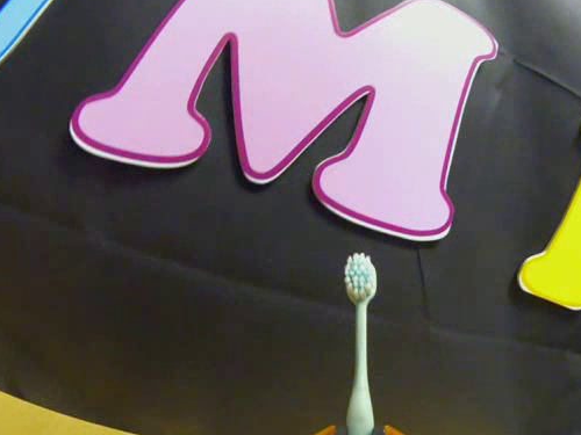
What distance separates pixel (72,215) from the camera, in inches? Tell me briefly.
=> Along the camera's viewing axis, pixel (72,215) is 11.1 in out.
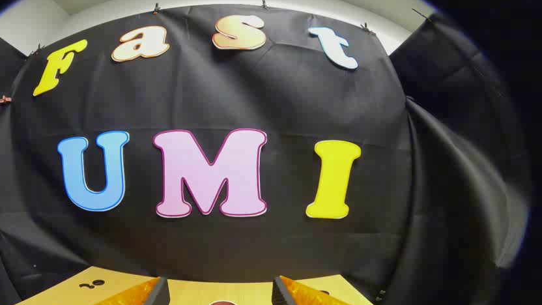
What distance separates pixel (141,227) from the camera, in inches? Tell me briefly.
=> Along the camera's viewing axis, pixel (141,227) is 22.3 in out.
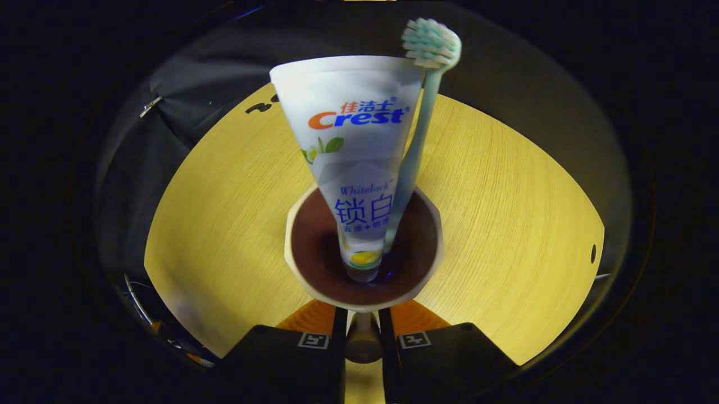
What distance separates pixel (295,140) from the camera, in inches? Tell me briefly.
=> Along the camera's viewing axis, pixel (295,140) is 9.2 in out.
